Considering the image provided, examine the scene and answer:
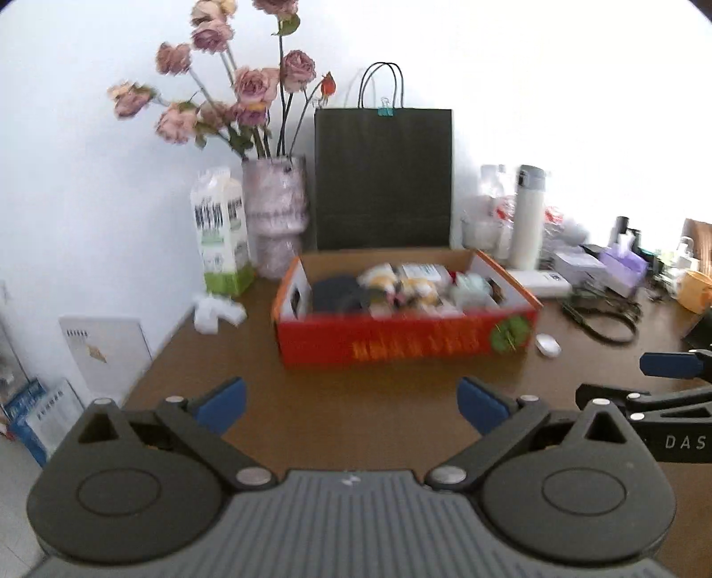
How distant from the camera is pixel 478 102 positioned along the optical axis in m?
0.582

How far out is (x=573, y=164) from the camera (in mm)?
626

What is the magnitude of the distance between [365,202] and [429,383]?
35.1 cm

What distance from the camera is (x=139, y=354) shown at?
88.8cm

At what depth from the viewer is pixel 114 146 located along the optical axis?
0.610 m

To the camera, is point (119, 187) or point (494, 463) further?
point (119, 187)

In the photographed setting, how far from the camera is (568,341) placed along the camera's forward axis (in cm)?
41.3

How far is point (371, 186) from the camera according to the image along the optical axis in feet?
1.862

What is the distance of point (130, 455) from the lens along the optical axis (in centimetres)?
5.6

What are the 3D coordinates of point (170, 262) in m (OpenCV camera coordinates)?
(-0.465, -0.092, 0.753)

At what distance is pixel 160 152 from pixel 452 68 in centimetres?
67.7

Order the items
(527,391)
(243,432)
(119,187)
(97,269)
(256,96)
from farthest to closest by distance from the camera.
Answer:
(97,269)
(119,187)
(256,96)
(527,391)
(243,432)

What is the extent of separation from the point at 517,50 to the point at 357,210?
1.740ft

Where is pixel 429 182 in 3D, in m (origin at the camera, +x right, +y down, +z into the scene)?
(0.137, -0.207, 0.559)

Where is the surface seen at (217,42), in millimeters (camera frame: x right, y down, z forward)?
(-194, -367, 342)

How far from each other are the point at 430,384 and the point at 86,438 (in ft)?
1.129

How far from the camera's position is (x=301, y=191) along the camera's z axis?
585 mm

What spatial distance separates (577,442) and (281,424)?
0.298 metres

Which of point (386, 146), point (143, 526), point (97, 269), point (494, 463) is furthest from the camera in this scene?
point (97, 269)

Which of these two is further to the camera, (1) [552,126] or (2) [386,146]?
(1) [552,126]

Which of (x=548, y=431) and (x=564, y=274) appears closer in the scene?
(x=548, y=431)

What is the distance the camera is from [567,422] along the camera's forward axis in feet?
0.249

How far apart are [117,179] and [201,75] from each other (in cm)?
34.0
